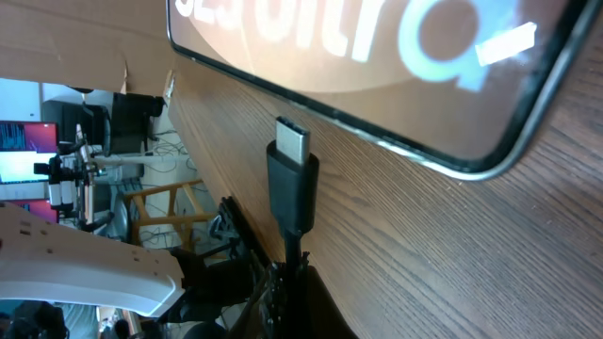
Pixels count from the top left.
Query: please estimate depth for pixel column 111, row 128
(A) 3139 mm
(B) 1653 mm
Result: (A)
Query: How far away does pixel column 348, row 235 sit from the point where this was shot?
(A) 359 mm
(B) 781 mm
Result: (A)
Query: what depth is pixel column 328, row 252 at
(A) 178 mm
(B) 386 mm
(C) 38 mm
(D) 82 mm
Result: (B)
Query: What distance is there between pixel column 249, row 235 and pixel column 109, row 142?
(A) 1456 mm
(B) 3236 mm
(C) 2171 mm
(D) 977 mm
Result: (B)
